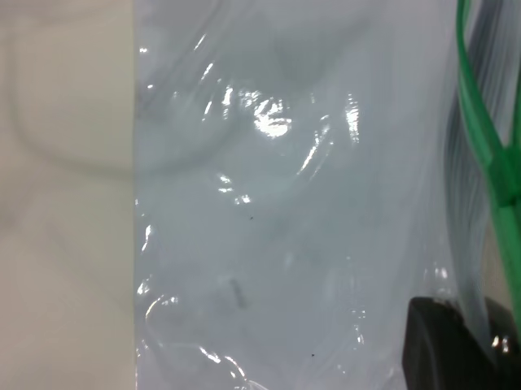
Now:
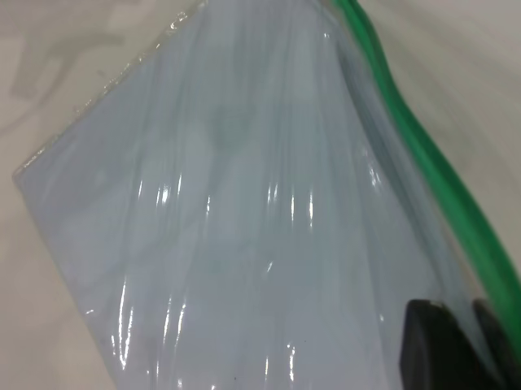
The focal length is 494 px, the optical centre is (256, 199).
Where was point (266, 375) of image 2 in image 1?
hidden
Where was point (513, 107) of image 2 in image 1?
out of view
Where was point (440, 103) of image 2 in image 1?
out of view
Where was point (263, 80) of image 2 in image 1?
out of view
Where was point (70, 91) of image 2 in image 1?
out of view
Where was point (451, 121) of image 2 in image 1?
out of view
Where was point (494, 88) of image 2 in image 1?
out of view
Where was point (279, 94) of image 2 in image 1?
out of view
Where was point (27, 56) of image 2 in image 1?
out of view
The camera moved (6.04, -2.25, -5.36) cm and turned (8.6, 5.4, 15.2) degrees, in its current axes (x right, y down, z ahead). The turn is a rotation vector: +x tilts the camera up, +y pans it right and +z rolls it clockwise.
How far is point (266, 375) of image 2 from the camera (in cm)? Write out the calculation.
Same point in image 1: hidden, so can't triangulate
Depth ~ 24.8 cm
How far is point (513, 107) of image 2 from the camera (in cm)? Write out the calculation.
Same point in image 1: out of view, so can't triangulate
Depth ~ 23.7 cm
